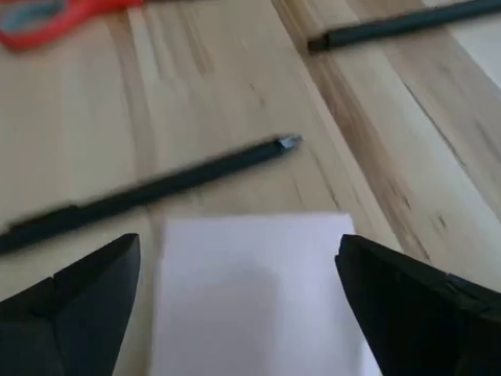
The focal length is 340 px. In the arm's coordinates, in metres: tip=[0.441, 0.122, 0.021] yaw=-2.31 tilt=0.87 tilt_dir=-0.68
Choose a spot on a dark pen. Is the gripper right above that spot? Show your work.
Dark pen: at (63, 219)
Going straight down, the gripper lands at: (242, 272)
Error right in the image ≈ -0.073 m
Error up in the image ≈ 0.020 m
Image right, in the arm's axes = (cos(yaw), sin(yaw)) = (cos(-2.31), sin(-2.31)) = (-0.674, -0.739)
Image up, in the arm's axes = (-sin(yaw), cos(yaw)) = (0.739, -0.674)
Move = error right · image right + error up · image up = -0.073 · (-0.674, -0.739) + 0.020 · (0.739, -0.674) = (0.064, 0.040) m
New position = tip + move = (0.441, 0.122) + (0.064, 0.040) = (0.505, 0.162) m
Distance to move = √(0.064² + 0.040²) = 0.075 m
Lined up (within 0.02 m)? 0.075 ≥ 0.02, so no
